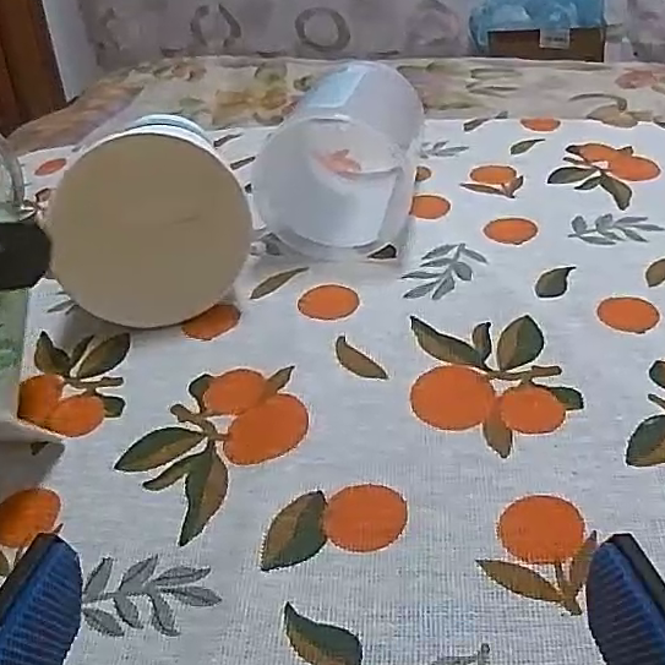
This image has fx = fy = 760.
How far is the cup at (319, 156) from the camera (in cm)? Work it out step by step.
Real span ≈ 5.8 cm
Edges: (262, 148), (415, 170)
Span in pixels = √((415 - 262)² + (170 - 148)²) = 155 px
Distance = focal length × real span / span in pixels = 760 × 5.8 / 155 = 28.4 cm
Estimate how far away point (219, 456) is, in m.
0.21
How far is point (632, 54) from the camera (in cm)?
186.5
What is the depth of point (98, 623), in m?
0.17
